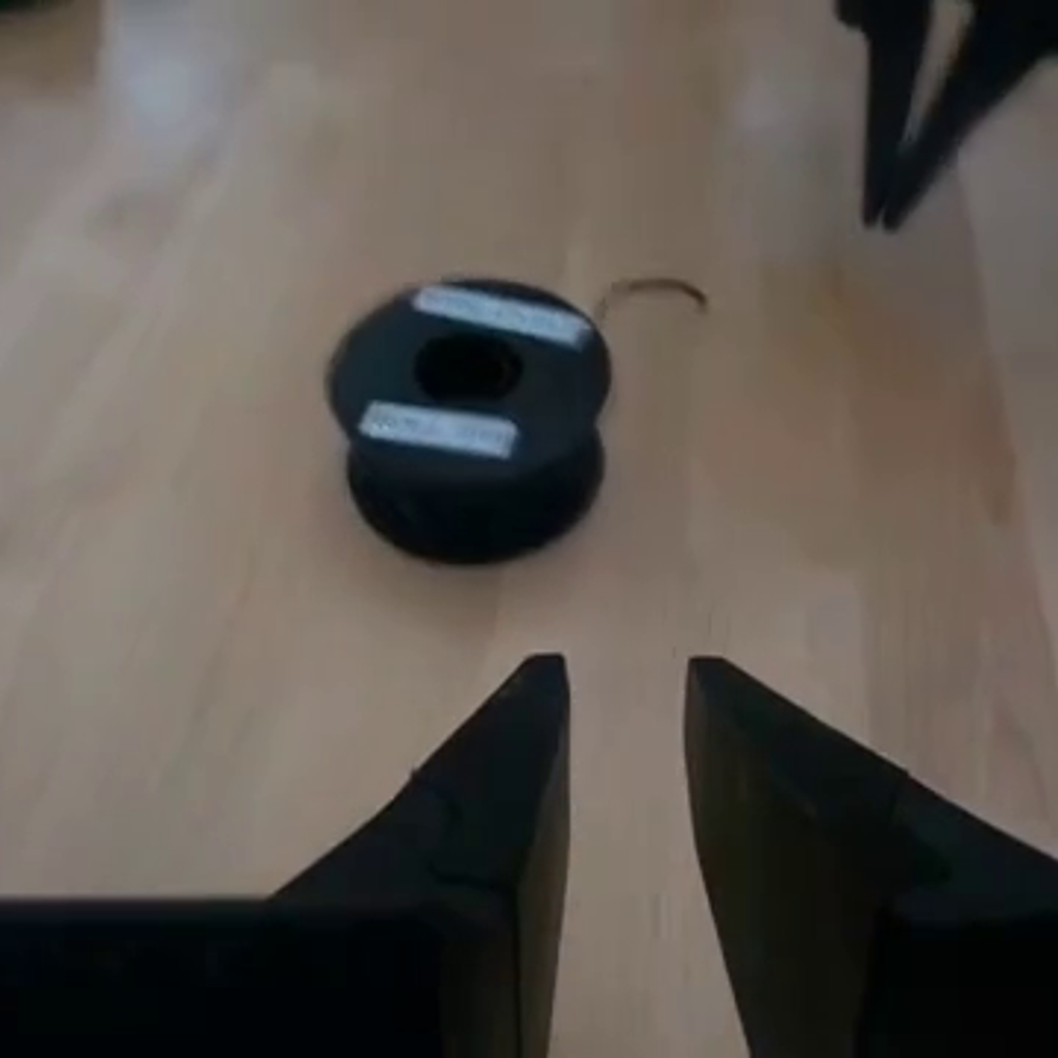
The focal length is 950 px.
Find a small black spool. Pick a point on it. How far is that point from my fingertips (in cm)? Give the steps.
Where the fingertips would meet: at (629, 703), depth ~ 11.0 cm
Small black spool: at (471, 365), depth ~ 23.3 cm
Ahead = object depth - fingertip depth = 23.3 - 11.0 = 12.3 cm
Right of the fingertips ~ -2.7 cm
Down from the fingertips ~ -6.1 cm
Straight-line distance = sqrt(ahead**2 + right**2 + down**2) = sqrt(12.3**2 + (-2.7)**2 + (-6.1)**2) = 14.0 cm
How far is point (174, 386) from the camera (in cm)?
26.7
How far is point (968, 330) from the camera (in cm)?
28.2
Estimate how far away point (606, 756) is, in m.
0.203
